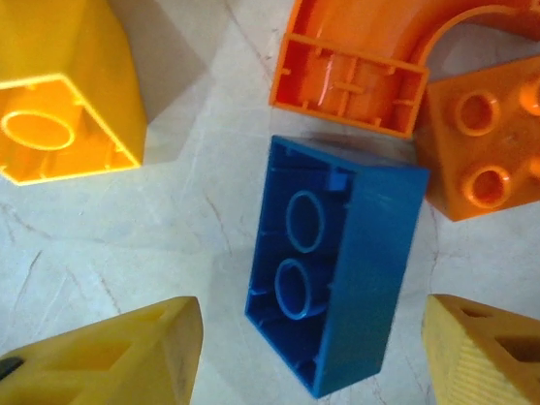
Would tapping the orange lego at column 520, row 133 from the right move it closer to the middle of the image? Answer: yes
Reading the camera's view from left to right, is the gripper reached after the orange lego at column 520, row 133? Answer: no
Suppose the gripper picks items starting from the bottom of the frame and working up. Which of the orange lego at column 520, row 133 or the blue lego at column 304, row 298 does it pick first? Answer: the blue lego
